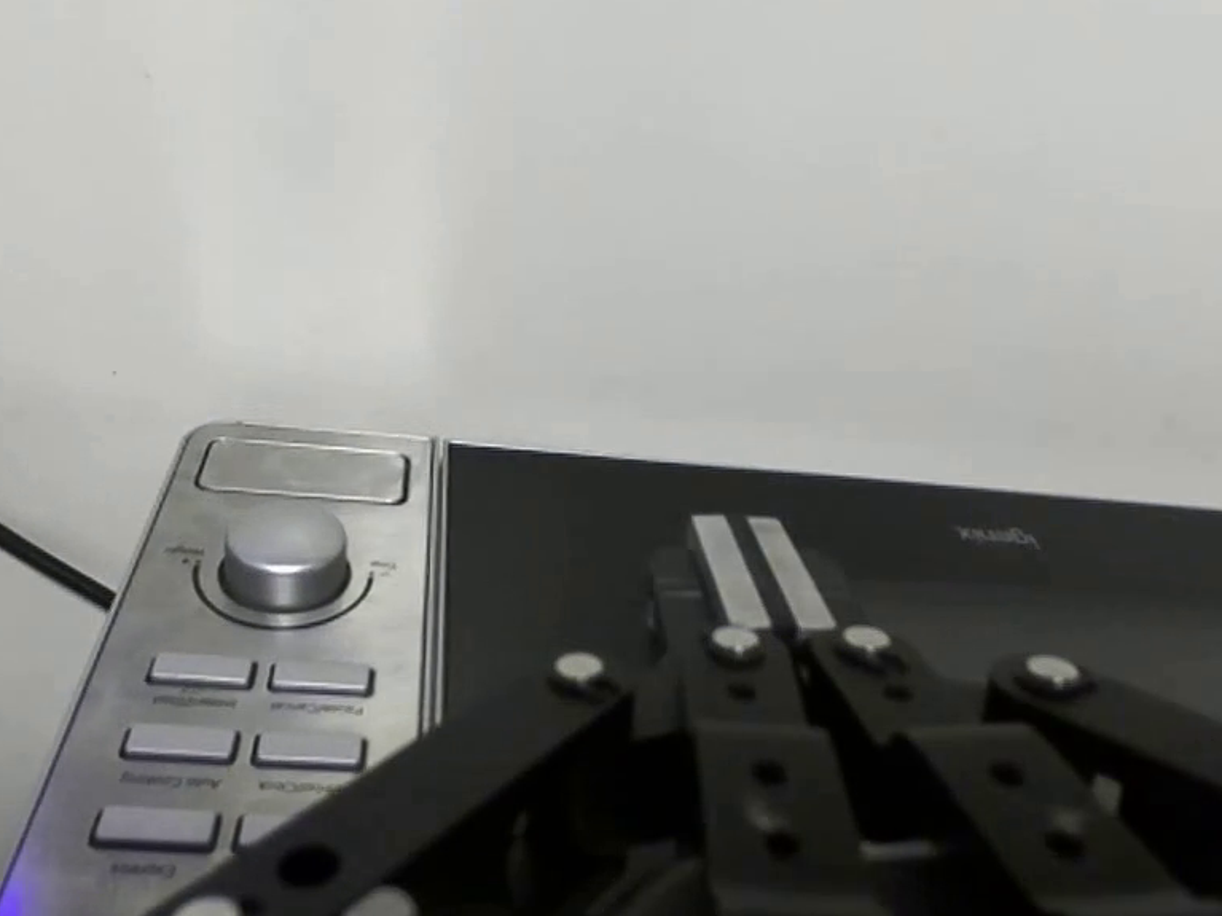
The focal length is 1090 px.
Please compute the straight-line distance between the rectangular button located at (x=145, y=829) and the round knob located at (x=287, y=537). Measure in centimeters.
~8.4 centimeters.
